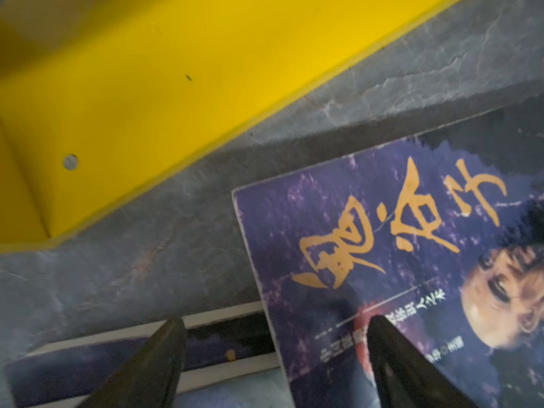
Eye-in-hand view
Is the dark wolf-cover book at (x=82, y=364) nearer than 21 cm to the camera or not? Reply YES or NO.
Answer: YES
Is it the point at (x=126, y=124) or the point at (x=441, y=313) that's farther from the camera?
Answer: The point at (x=126, y=124)
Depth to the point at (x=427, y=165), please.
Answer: 12.3 cm
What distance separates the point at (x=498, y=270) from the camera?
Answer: 11.9 cm
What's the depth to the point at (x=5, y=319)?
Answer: 15.3 cm
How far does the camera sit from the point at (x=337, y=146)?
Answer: 15.4 cm
